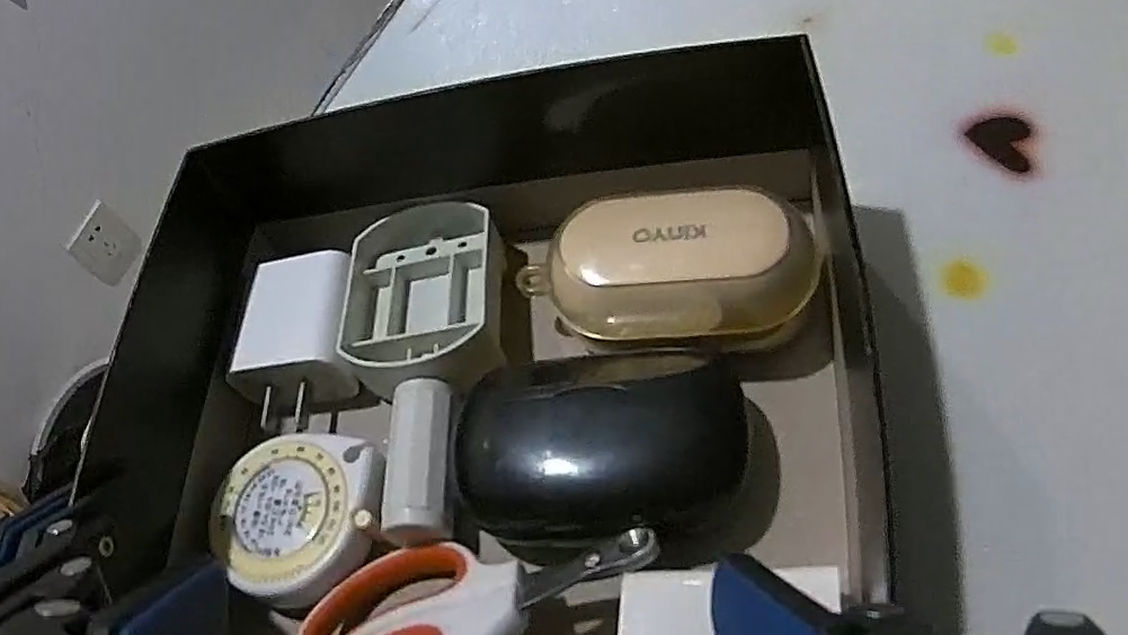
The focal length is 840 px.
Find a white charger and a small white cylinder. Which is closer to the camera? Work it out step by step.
White charger: at (291, 326), depth ≈ 25.7 cm
Small white cylinder: at (420, 461), depth ≈ 22.5 cm
Comparison: 22.5 < 25.7
Closer to the camera: small white cylinder
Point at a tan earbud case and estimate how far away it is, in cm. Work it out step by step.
Position in the image: (685, 264)
Edges: (680, 188), (684, 343)
Size in pixels = sqrt((684 - 680)^2 + (343 - 188)^2) = 155 px
Actual size ≈ 4.1 cm
Depth = focal length * actual size / size in pixels = 840 * 4.1 / 155 = 22.2 cm
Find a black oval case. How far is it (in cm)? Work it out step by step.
Position in the image: (601, 450)
Edges: (453, 467), (753, 438)
Size in pixels = sqrt((753 - 453)^2 + (467 - 438)^2) = 301 px
Actual size ≈ 7.6 cm
Depth = focal length * actual size / size in pixels = 840 * 7.6 / 301 = 21.2 cm
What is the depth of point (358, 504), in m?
0.230
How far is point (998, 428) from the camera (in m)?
0.194
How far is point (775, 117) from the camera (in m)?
0.218
